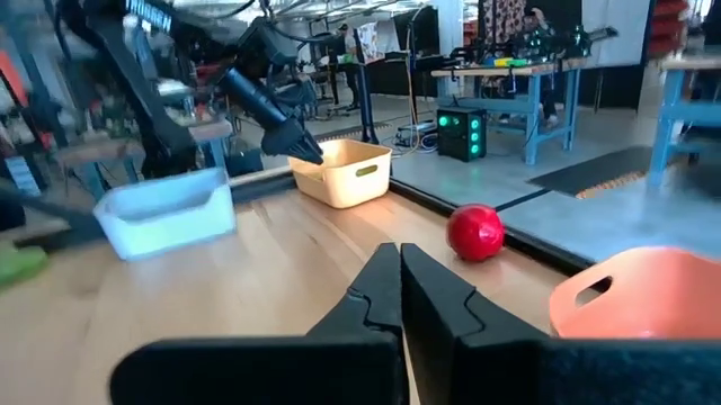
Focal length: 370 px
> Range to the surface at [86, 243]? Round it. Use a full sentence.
The depth of the surface at [86, 243] is 0.64 meters.
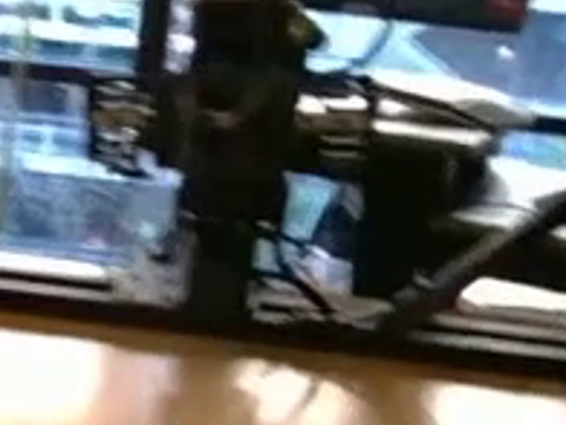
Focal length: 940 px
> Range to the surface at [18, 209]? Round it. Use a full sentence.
The depth of the surface at [18, 209] is 3.30 meters.
